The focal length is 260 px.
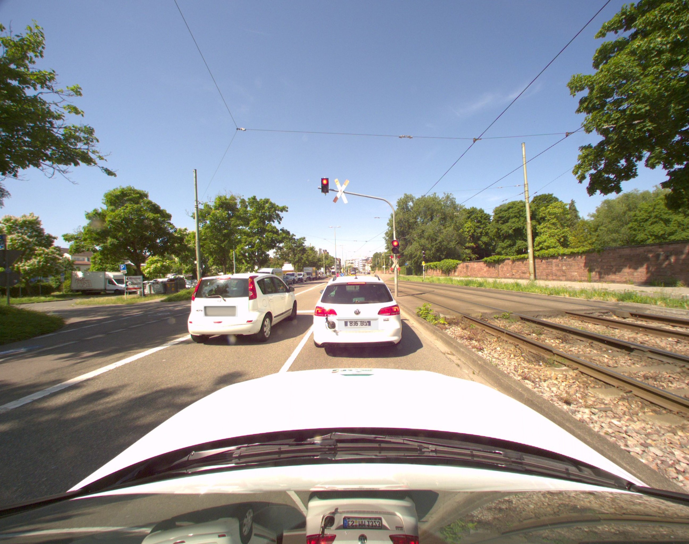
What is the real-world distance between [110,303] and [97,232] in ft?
21.6

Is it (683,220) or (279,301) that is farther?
(683,220)

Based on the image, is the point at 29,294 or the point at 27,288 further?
the point at 27,288

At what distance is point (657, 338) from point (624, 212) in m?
80.3

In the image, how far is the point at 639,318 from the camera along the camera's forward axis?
7.03 meters

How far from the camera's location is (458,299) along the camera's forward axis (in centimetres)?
1135

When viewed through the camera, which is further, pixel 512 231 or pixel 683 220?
pixel 512 231

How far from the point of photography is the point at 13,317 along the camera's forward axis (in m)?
8.59

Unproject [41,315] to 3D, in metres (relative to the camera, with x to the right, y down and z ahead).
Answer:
(-11.44, 1.66, 9.58)

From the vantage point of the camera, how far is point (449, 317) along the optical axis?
25.0ft

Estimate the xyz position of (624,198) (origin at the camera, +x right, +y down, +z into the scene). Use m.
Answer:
(63.60, -16.38, 59.70)

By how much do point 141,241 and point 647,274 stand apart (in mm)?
36893

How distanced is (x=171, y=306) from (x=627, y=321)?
19.1 m

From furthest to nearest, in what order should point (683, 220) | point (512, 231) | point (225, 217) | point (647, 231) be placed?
point (512, 231) → point (647, 231) → point (683, 220) → point (225, 217)

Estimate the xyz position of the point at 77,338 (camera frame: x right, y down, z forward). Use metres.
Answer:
(-7.71, 1.89, 7.32)

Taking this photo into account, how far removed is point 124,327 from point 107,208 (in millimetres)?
21574

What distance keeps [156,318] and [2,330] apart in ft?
12.0

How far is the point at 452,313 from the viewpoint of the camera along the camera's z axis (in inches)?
306

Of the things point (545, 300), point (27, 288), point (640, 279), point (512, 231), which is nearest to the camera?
point (545, 300)

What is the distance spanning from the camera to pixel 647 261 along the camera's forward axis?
12709mm

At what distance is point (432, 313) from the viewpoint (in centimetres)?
811

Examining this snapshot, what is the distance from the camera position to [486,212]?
77.0m

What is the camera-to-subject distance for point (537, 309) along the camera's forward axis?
8040 millimetres
